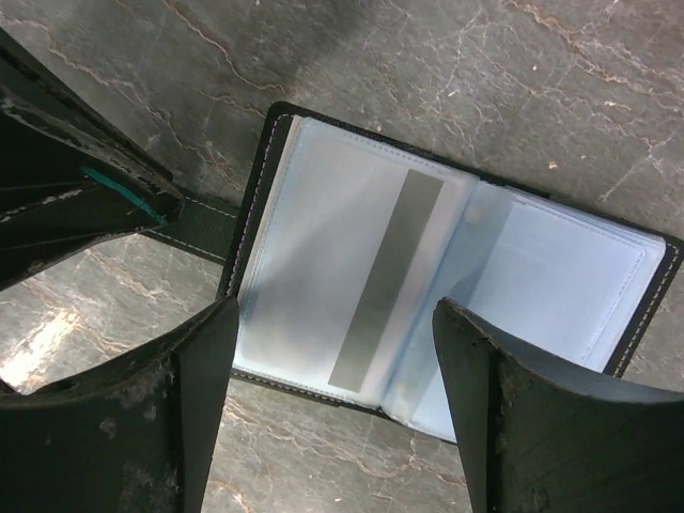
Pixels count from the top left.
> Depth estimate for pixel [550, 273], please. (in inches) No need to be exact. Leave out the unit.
6
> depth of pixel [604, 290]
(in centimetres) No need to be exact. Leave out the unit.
15
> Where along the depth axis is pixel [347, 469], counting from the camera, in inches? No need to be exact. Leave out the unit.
7
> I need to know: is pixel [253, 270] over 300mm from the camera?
no
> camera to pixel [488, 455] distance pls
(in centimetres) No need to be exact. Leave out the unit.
10
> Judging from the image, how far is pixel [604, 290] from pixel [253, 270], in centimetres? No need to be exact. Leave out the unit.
13
